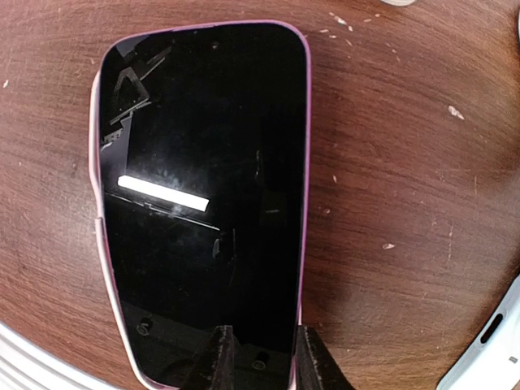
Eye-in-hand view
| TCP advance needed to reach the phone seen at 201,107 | 1.8 centimetres. |
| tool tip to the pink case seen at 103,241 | 7.1 centimetres. |
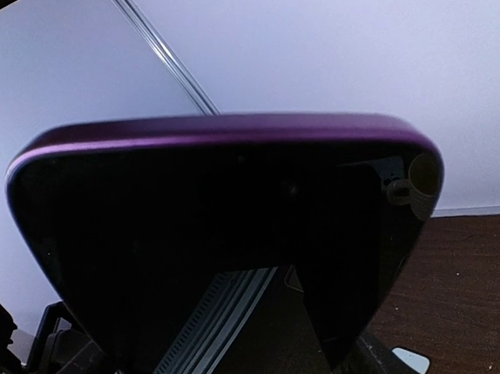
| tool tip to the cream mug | 7.8 centimetres. |
